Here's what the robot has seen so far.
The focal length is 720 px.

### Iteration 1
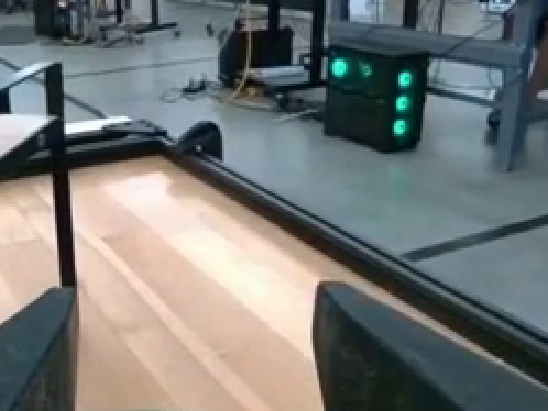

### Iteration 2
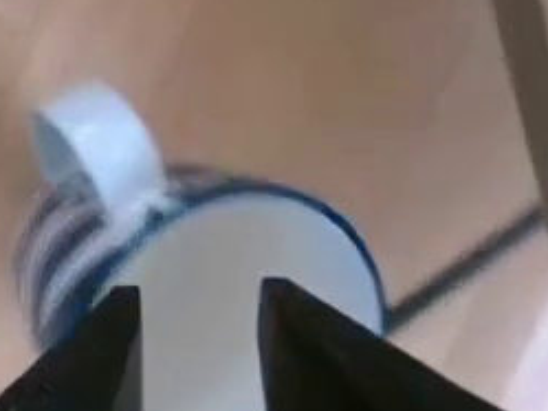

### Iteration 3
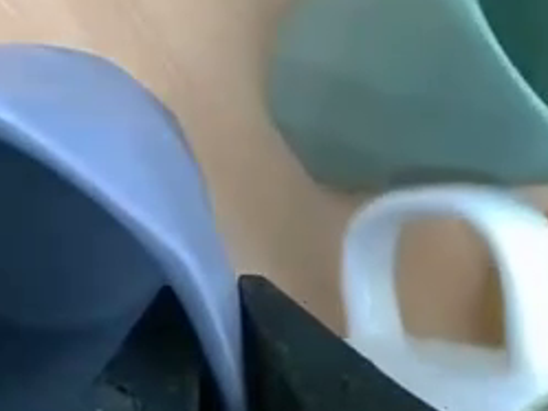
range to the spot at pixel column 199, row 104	21.5 cm
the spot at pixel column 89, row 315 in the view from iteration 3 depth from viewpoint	15.0 cm
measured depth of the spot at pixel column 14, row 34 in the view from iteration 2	22.0 cm
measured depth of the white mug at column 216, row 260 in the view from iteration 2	15.8 cm
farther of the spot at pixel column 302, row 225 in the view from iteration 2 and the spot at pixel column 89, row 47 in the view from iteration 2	the spot at pixel column 89, row 47 in the view from iteration 2
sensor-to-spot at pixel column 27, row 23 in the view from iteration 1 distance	524.5 cm
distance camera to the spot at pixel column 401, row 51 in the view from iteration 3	16.1 cm
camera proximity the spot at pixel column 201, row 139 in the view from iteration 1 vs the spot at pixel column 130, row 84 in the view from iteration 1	the spot at pixel column 201, row 139 in the view from iteration 1
